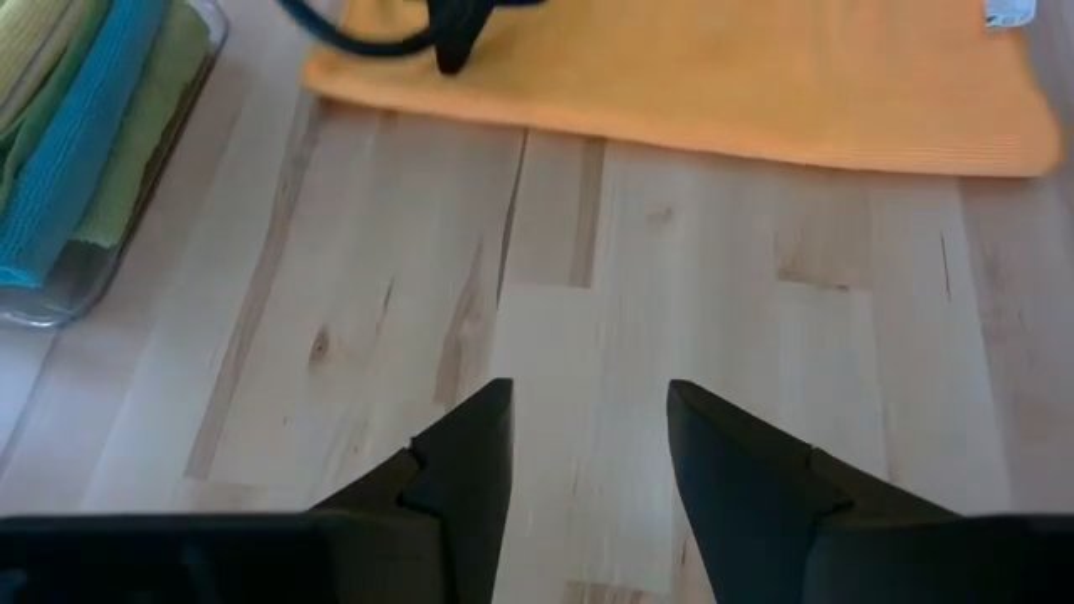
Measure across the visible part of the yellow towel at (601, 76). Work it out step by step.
Real size ≈ 40.1 cm
Edge pixels: (308, 68), (1037, 89)
Apparent size = √((1037 − 308)² + (89 − 68)²) = 729 px
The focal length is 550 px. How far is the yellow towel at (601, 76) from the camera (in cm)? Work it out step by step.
Distance from the camera = focal length × real size ÷ apparent size = 550 × 40.1 ÷ 729 = 30.3 cm
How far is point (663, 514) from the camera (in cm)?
22.5
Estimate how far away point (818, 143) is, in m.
0.277
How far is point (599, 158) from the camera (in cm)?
29.1
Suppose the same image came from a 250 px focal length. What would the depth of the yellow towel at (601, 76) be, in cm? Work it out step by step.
Distance from the camera = focal length × real size ÷ apparent size = 250 × 40.1 ÷ 729 = 13.8 cm
